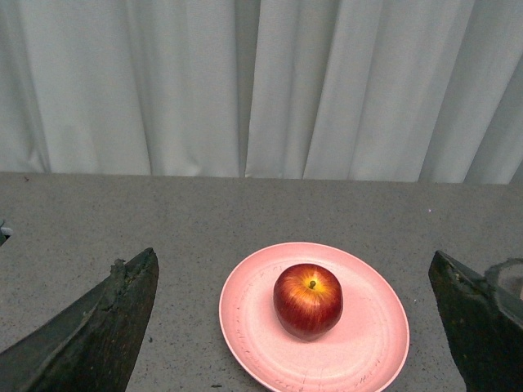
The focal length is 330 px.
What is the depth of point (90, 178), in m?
0.662
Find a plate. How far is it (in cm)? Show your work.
Position in the image: (360, 355)
Endpoints: (219, 317), (405, 317)
Apparent size = 405 − 219 = 186 px
Real size ≈ 22.4 cm
Distance from the camera = focal length × real size / apparent size = 330 × 22.4 / 186 = 39.7 cm
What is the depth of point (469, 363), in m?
0.082
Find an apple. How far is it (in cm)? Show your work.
Position in the image: (307, 296)
Endpoints: (287, 268), (328, 330)
Apparent size = √((328 − 287)² + (330 − 268)²) = 74 px
Real size ≈ 8.1 cm
Distance from the camera = focal length × real size / apparent size = 330 × 8.1 / 74 = 36.1 cm
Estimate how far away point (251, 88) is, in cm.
61.2
